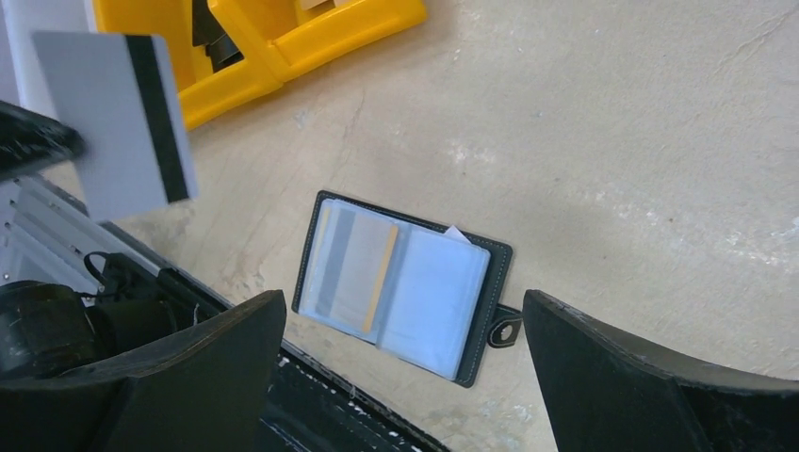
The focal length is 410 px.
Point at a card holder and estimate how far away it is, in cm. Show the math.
Location: (350, 305)
Opposite edges: (391, 352), (430, 223)
Apparent span = √((430 − 391)² + (352 − 223)²) = 135 px
Physical span ≈ 9.9 cm
Distance from the camera = focal length × physical span / apparent span = 410 × 9.9 / 135 = 30.1 cm
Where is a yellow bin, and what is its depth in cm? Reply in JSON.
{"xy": [286, 38], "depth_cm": 28.2}
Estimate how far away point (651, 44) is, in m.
0.238
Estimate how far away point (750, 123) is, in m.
0.221
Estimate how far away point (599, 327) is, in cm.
10.3
